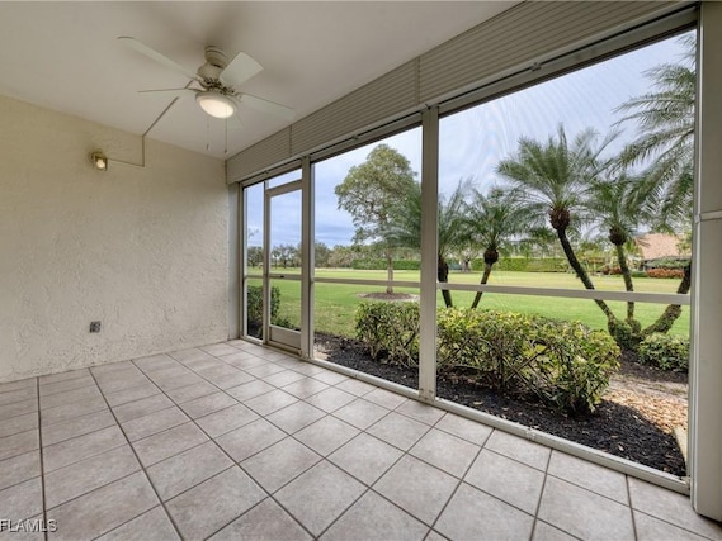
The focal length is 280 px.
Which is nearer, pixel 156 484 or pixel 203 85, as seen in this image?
pixel 156 484

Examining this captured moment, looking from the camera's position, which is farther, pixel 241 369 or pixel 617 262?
pixel 241 369

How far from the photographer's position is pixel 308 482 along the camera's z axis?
1.52 m

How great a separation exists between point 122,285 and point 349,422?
3.26m

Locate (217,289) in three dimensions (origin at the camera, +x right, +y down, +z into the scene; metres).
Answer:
(-2.12, 0.29, 4.34)

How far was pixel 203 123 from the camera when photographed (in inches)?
131

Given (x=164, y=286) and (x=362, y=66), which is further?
(x=164, y=286)

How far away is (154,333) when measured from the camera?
3.77 metres

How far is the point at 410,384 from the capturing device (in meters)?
2.74

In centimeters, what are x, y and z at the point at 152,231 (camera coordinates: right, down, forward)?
(-263, -50, 373)

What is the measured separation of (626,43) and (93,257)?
16.5 ft

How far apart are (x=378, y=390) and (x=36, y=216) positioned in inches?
152

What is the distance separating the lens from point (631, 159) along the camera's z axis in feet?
5.37

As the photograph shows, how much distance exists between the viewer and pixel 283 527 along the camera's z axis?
127 cm

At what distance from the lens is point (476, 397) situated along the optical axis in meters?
2.34

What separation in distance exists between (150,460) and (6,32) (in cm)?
303

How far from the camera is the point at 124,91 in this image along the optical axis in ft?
9.05

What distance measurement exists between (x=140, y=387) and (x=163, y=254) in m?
1.76

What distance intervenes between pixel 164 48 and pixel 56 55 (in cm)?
86

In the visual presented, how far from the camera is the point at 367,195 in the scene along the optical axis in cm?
310

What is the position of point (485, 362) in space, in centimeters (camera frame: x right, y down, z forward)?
(112, 82, 243)

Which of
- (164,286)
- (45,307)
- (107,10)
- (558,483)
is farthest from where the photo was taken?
(164,286)

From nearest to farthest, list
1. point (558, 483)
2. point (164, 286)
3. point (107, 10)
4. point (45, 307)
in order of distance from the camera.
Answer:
point (558, 483)
point (107, 10)
point (45, 307)
point (164, 286)
